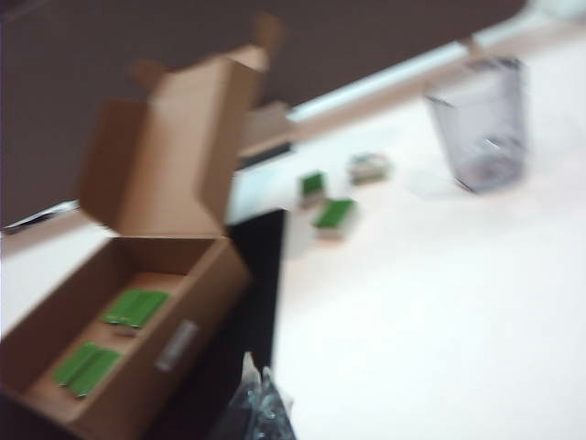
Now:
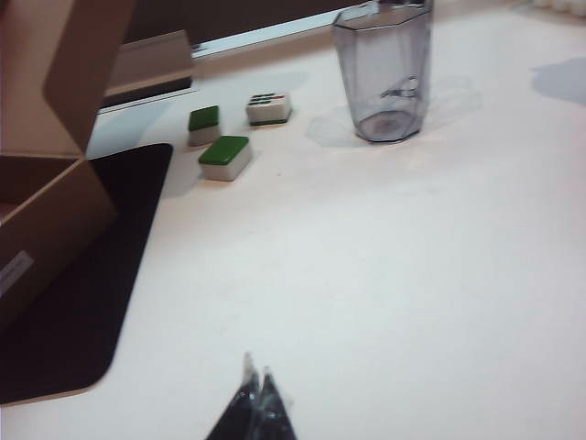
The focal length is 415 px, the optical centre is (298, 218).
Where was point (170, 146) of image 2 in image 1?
[284, 211]
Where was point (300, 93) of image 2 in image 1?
[395, 146]
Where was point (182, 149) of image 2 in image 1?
[294, 212]
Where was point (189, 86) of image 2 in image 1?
[289, 149]
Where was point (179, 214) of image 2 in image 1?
[302, 275]
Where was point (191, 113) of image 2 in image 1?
[297, 177]
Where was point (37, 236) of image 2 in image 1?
[197, 305]
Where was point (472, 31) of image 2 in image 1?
[563, 60]
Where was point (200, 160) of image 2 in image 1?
[314, 224]
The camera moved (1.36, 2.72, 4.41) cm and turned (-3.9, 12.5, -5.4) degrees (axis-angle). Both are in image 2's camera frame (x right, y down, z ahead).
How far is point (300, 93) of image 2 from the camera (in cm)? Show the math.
In image 1: (395, 146)
Lens distortion: small
Without the rotation = (395, 146) rotated by (3.9, -12.5, 5.4) degrees = (311, 124)
Disparity in y = 124 − 93 = 31 px
Pixels from centre = 124 − 218 = -94 px
Depth = (focal length × move down − pixels from centre × move ahead) / disparity = (415 × 2.72 − (-94) × 4.41) / 31 = (1128.8 − (-414.54)) / 31 = 1543.34 / 31 = 49.8 cm
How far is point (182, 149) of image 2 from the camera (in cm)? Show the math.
In image 1: (294, 212)
Lens distortion: small
Without the rotation = (294, 212) rotated by (3.9, -12.5, 5.4) degrees = (204, 178)
Disparity in y = 178 − 149 = 29 px
Pixels from centre = 178 − 218 = -40 px
Depth = (focal length × move down − pixels from centre × move ahead) / disparity = (415 × 2.72 − (-40) × 4.41) / 29 = (1128.8 − (-176.4)) / 29 = 1305.2 / 29 = 45.0 cm
